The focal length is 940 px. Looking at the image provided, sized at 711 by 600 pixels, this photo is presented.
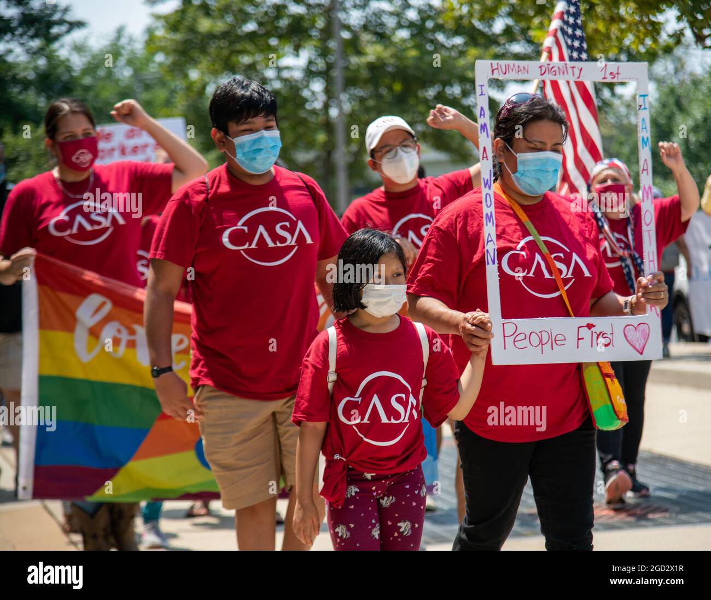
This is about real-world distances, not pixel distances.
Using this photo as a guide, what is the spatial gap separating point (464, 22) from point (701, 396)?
4.63 metres

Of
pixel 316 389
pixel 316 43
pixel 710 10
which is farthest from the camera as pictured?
pixel 316 43

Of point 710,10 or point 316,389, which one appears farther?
point 710,10

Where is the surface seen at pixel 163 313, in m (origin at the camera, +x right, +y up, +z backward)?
(-0.77, -0.06, -3.78)

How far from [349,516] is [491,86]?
13.2 metres

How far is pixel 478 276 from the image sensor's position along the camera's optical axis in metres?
3.43

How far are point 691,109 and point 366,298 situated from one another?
18.5 m

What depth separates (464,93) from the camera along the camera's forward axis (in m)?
21.0

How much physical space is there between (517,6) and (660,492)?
13.5 feet

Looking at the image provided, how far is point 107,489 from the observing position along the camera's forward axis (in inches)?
193

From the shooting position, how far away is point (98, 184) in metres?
4.73

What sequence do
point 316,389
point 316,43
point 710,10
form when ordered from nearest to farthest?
1. point 316,389
2. point 710,10
3. point 316,43

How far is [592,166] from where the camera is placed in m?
4.88

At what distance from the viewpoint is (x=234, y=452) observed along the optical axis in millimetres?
3854

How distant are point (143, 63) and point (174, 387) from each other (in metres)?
50.2

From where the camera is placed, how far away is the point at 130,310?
5062 mm

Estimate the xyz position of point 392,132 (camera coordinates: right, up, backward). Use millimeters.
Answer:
(195, 882, -4945)

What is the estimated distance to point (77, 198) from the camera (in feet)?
15.5

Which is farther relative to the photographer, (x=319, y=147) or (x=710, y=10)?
(x=319, y=147)

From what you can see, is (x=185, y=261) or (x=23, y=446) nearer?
(x=185, y=261)

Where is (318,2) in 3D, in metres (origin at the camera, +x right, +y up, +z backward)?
(-0.86, 6.79, -21.39)

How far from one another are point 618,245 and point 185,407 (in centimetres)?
302
